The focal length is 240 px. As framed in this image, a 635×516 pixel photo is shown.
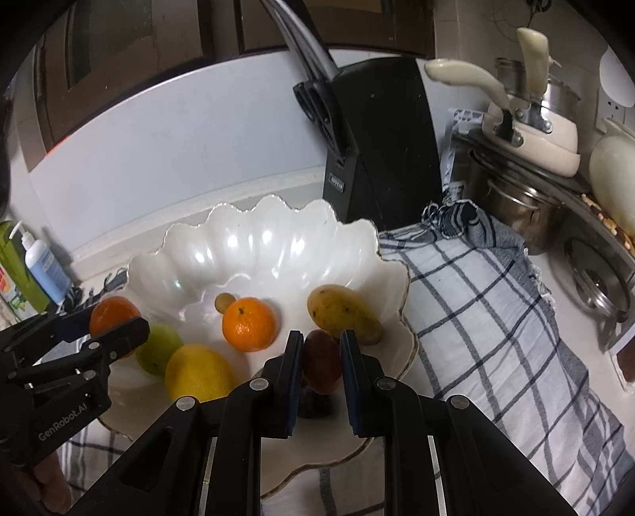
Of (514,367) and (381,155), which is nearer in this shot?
(514,367)

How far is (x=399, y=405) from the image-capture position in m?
0.062

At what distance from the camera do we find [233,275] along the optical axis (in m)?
0.269

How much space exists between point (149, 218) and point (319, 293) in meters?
0.316

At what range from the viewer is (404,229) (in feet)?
1.049

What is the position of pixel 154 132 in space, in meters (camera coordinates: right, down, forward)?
(-0.227, -0.191, 0.235)

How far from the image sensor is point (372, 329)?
0.522 feet

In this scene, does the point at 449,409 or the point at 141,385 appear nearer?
the point at 449,409

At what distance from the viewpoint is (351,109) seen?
195 mm

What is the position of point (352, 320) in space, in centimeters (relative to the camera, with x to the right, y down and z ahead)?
(2.1, 3.1, 15.9)

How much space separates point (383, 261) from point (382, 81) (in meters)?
0.181

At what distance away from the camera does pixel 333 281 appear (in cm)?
23.7

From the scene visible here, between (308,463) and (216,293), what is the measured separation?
207mm

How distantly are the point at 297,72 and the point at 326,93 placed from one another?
0.389ft

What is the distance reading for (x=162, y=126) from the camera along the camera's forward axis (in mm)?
235

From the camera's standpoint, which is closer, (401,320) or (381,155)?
(401,320)

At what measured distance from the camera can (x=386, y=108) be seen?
20.2cm
